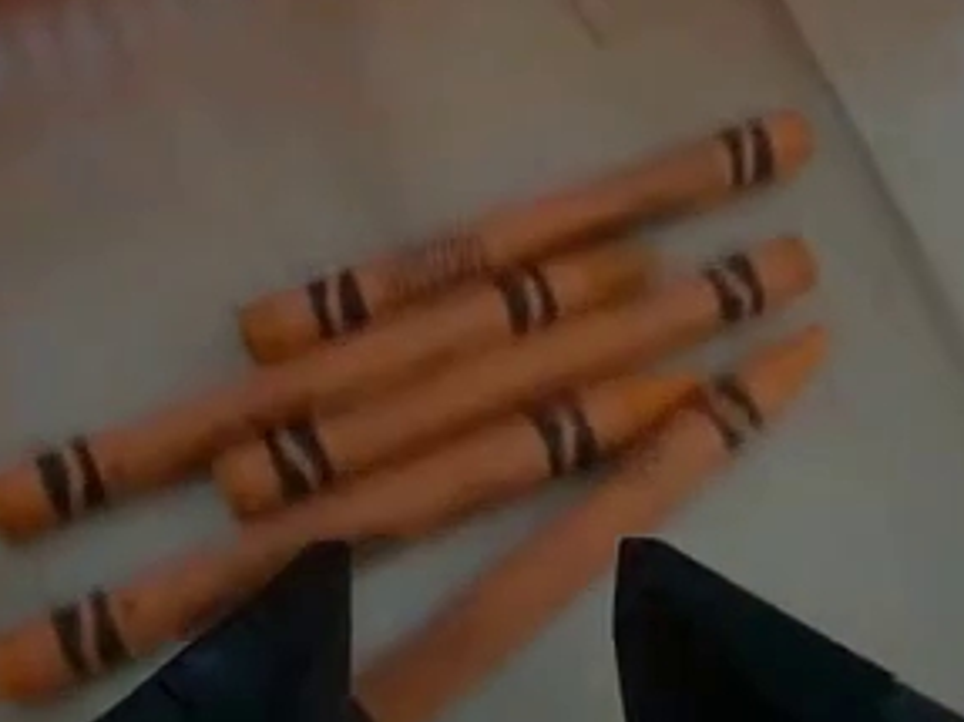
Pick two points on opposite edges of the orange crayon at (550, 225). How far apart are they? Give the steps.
True size ~ 8.4 cm
Endpoints: (243, 336), (812, 132)
Size in the image = sqrt((812 - 243)**2 + (336 - 132)**2) = 604 px
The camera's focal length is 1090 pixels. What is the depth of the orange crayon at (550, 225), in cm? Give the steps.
Depth = focal length * true size / size in the image = 1090 * 8.4 / 604 = 15.2 cm
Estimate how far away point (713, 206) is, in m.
0.153
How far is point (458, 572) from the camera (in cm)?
13.2
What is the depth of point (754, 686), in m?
0.074
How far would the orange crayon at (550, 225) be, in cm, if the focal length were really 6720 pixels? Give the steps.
Depth = focal length * true size / size in the image = 6720 * 8.4 / 604 = 93.5 cm
